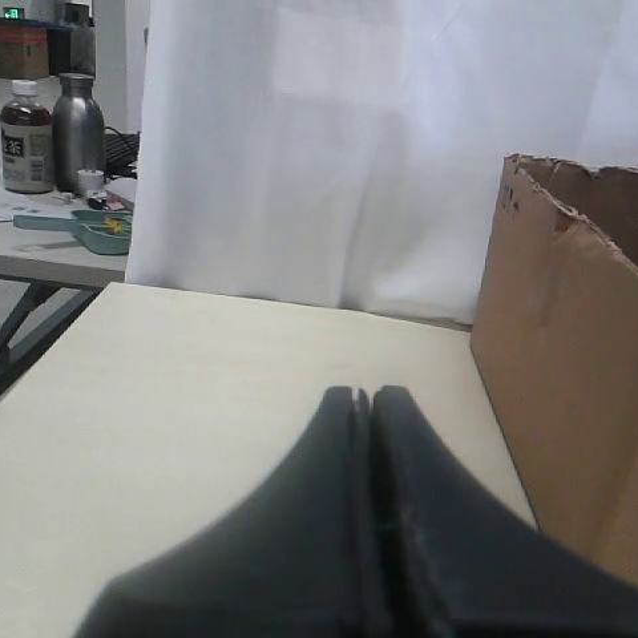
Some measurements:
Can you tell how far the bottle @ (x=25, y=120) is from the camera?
1.010 meters
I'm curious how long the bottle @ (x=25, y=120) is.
0.172 meters
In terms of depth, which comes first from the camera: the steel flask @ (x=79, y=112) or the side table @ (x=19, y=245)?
The side table
